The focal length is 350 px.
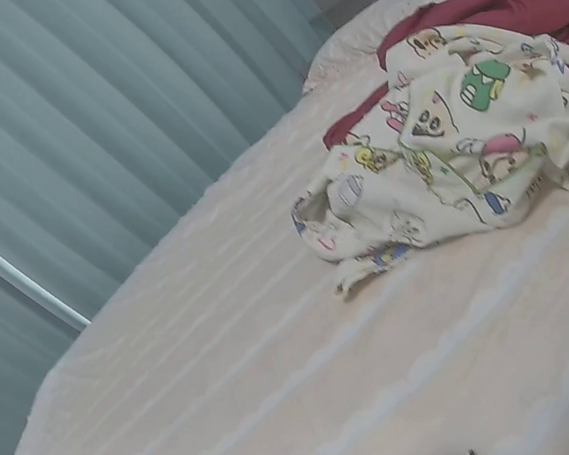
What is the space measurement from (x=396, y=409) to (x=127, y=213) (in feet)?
4.599

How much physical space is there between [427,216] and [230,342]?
0.251 meters

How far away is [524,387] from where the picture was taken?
15.1 centimetres

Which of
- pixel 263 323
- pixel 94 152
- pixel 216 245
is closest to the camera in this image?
pixel 263 323

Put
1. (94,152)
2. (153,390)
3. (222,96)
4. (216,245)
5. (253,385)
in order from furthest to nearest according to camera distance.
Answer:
(222,96), (94,152), (216,245), (153,390), (253,385)

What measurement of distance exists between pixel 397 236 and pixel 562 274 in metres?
0.131

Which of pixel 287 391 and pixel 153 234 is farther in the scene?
pixel 153 234

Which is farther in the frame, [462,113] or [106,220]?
[106,220]

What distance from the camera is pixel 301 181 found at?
0.594 m

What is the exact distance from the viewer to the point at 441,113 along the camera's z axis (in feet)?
0.907

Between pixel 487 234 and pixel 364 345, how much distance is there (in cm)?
12.8

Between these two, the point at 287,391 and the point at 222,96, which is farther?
the point at 222,96

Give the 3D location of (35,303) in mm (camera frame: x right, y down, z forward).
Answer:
(-1107, 281, 1308)

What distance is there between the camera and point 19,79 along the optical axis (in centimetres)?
112.1

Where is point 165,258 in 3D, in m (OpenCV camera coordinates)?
(-0.320, 0.076, 0.911)

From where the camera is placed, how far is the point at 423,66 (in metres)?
0.309

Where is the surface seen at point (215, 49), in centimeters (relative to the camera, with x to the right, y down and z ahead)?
(-26.7, -72.7, 138.1)

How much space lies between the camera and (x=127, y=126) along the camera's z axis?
4.320 ft

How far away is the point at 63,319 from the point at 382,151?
1566 millimetres

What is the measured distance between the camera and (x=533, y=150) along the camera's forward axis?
0.208m

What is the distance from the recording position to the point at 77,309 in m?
1.379

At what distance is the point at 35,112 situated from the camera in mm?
1175

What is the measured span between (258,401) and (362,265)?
0.497ft
